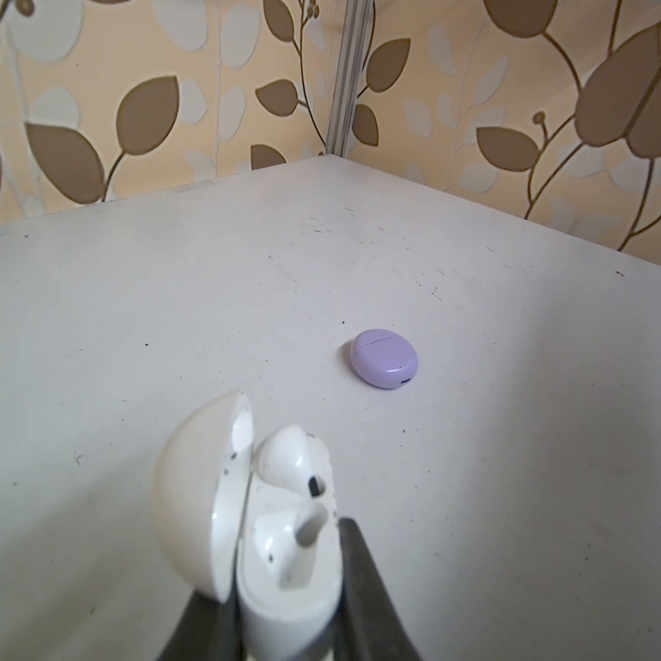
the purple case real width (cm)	4.6
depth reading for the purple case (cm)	26.1
